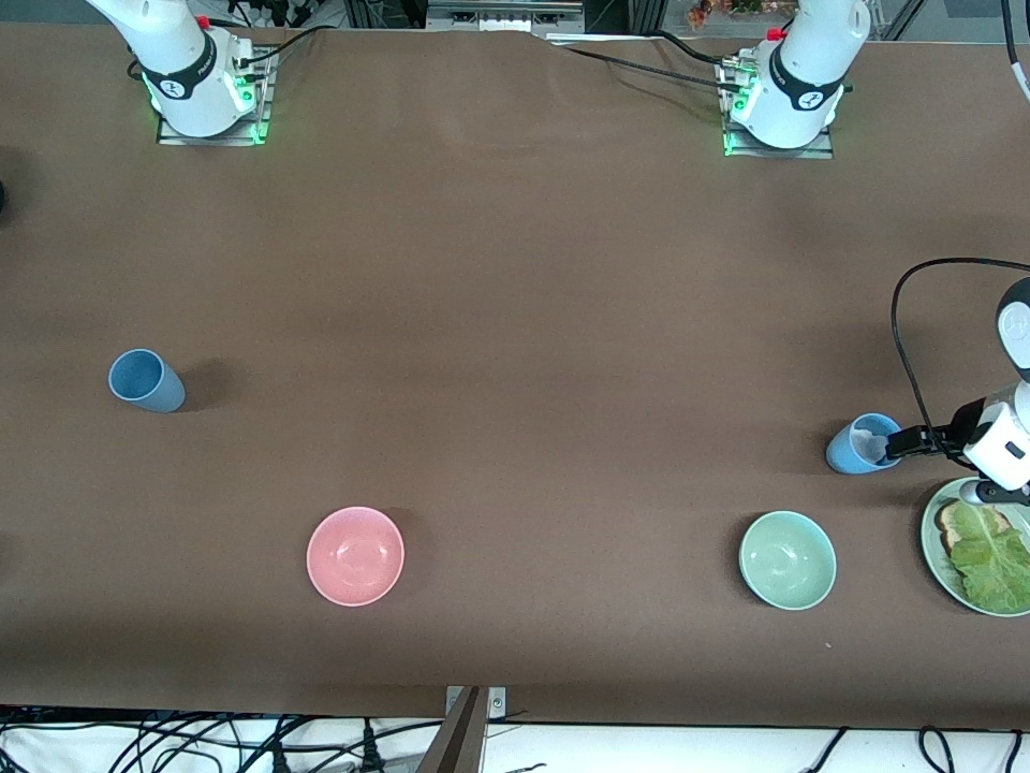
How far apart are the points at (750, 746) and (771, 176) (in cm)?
91.0
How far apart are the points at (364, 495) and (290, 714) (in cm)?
31.1
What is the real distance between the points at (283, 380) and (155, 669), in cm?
44.7
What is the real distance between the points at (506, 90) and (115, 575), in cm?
102.6
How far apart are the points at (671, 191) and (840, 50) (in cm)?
31.6
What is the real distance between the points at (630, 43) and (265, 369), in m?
0.90
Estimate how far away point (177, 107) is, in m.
1.20
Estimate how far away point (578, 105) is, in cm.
125.3
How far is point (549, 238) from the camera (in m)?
1.19
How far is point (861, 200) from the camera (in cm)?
121.2
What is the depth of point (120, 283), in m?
1.16
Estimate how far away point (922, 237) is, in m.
1.19
